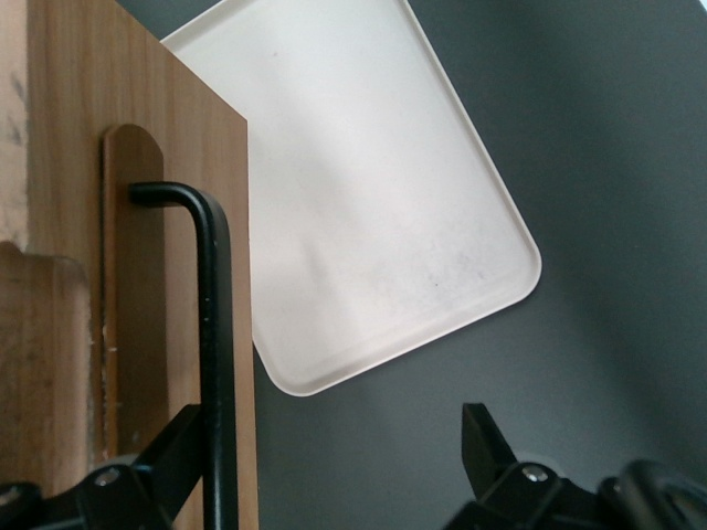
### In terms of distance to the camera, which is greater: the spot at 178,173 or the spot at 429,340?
the spot at 429,340

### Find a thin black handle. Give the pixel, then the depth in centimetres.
215,366, 13 centimetres

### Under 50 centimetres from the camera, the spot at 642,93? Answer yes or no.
yes

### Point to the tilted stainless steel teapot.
not in view

